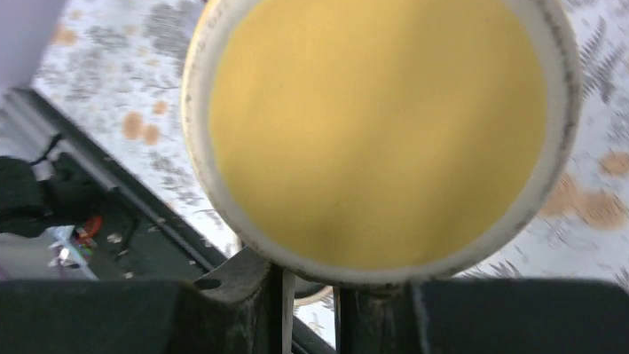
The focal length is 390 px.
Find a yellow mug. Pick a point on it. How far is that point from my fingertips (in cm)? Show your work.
Where the fingertips would meet: pixel (314, 210), depth ≈ 14.9 cm
Yellow mug: pixel (382, 96), depth ≈ 7.1 cm
Ahead = object depth - fingertip depth = 7.1 - 14.9 = -7.8 cm
Right of the fingertips ≈ 1.3 cm
Down from the fingertips ≈ -3.1 cm
Total distance = √(ahead² + right² + down²) = √((-7.8)² + 1.3² + (-3.1)²) = 8.5 cm
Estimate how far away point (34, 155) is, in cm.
62.5
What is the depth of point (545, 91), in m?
0.07
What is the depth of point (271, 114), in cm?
7.4
